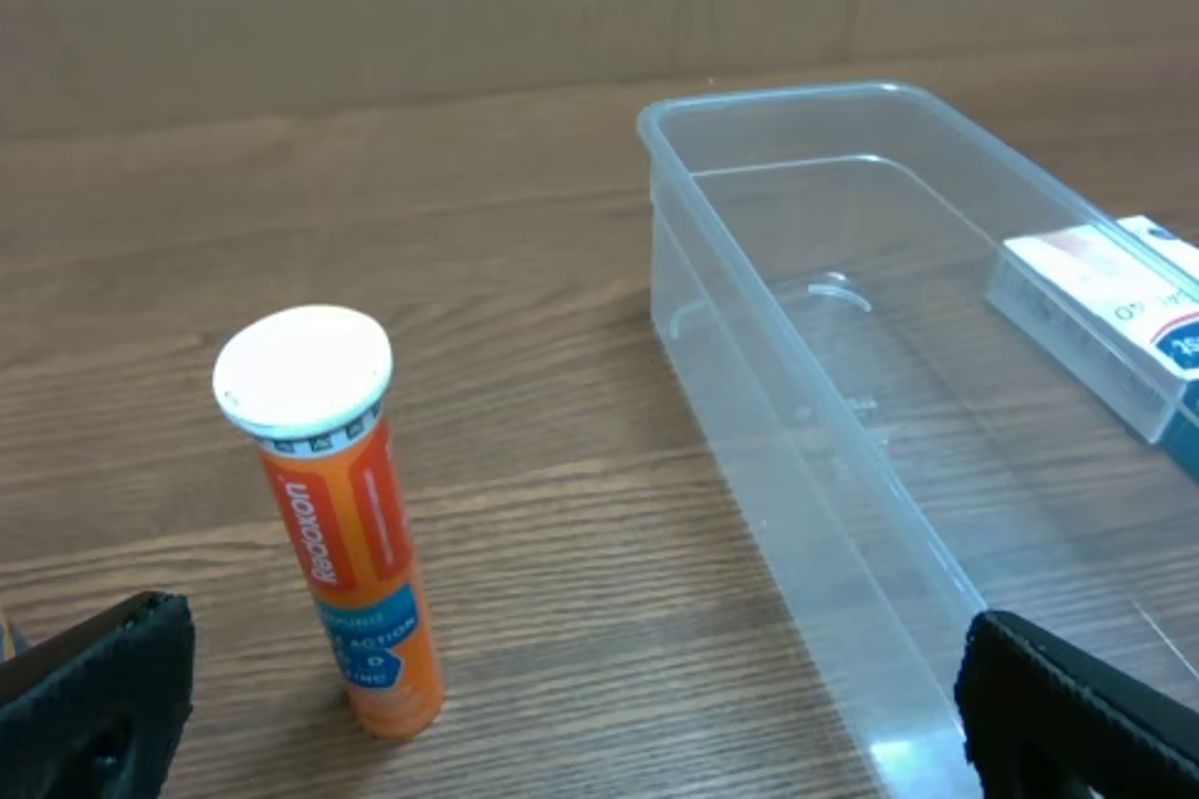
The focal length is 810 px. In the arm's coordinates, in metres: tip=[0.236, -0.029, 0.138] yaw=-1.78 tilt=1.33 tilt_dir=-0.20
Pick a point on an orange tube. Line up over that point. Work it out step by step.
Orange tube: pixel (337, 515)
Going straight down, the gripper lands: below the picture
Offset right in the picture ≈ -0.048 m
Offset up in the picture ≈ 0.053 m
Picture right, in the arm's axes = (cos(yaw), sin(yaw)) = (cos(-1.78), sin(-1.78)) = (-0.208, -0.978)
Picture up, in the arm's axes = (-sin(yaw), cos(yaw)) = (0.978, -0.208)
Move = offset right · picture right + offset up · picture up = -0.048 · (-0.208, -0.978) + 0.053 · (0.978, -0.208) = (0.062, 0.036) m
New position = tip + move = (0.236, -0.029) + (0.062, 0.036) = (0.298, 0.007) m
Length of the move = √(0.062² + 0.036²) = 0.072 m
Lined up to begin with (within 0.02 m)? 0.072 ≥ 0.02, so no
